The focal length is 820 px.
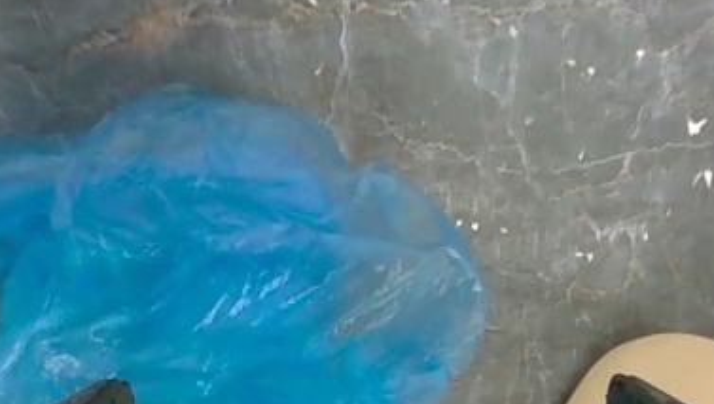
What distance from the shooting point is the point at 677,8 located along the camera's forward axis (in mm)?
339

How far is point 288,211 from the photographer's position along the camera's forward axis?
0.189 meters

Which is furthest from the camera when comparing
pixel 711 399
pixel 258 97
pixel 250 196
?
pixel 711 399

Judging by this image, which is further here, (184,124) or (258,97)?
(258,97)

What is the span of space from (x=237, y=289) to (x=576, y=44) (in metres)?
0.195

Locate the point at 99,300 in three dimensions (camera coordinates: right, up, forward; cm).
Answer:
(-5.6, -2.2, 17.9)

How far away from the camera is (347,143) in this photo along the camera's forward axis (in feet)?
0.925

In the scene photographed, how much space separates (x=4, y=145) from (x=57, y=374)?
62 mm

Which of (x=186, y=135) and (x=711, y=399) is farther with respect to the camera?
(x=711, y=399)

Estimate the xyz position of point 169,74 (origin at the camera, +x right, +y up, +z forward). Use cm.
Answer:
(-5.6, 3.8, 25.3)

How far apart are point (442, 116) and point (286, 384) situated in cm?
14.7

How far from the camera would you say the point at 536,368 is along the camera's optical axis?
33.4 cm

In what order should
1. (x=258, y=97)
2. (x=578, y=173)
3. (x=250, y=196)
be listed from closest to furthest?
(x=250, y=196)
(x=258, y=97)
(x=578, y=173)

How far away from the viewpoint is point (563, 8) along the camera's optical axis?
31.4 cm

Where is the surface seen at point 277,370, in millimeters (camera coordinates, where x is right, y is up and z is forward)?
(-17, -37, 176)

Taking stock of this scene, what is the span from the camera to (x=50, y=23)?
0.777 feet

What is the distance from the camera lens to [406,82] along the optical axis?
28.9 cm

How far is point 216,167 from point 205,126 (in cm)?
1.7

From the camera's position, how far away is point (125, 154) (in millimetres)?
195

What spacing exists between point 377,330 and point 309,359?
1.6 cm

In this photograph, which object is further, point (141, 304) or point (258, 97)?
point (258, 97)

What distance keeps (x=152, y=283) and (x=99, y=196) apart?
24 mm

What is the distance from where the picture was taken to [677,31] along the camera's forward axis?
0.341 metres
